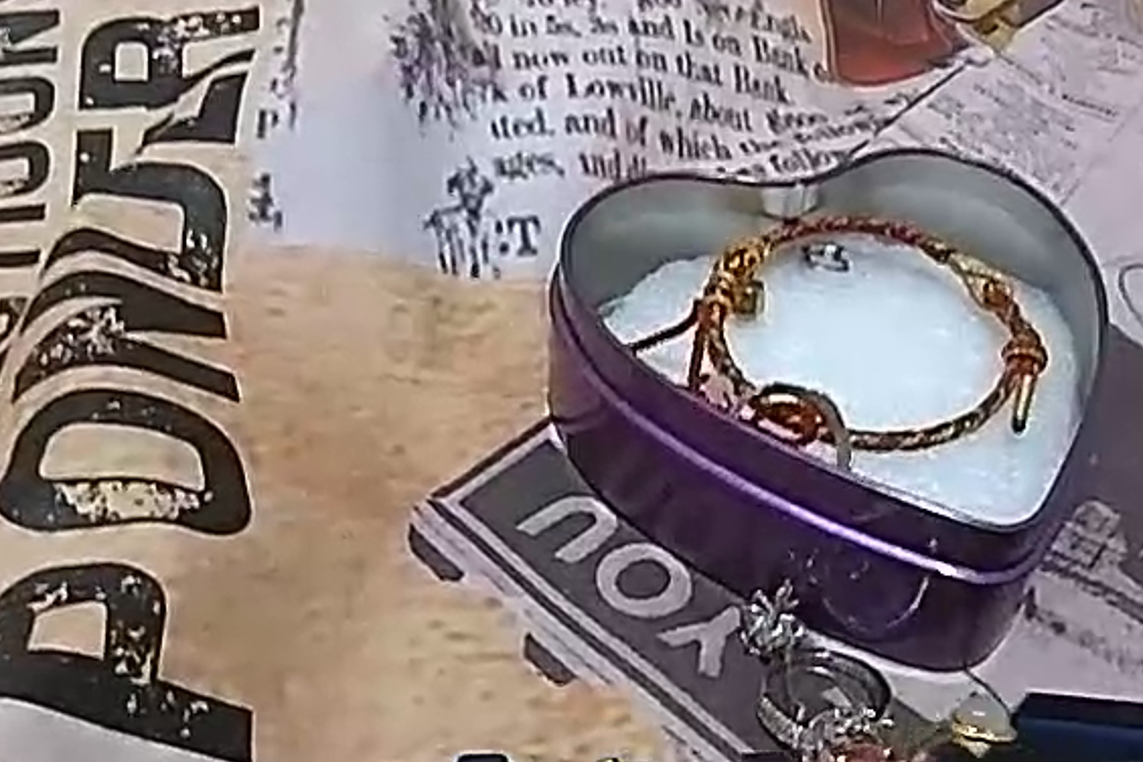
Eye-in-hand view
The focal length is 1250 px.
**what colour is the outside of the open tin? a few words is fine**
dark purple

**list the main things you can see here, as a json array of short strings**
["open tin", "braided bracelet", "silver-coloured rings", "printed tablecloth"]

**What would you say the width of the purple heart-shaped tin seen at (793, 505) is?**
91 millimetres

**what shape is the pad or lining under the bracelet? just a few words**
heart-shaped

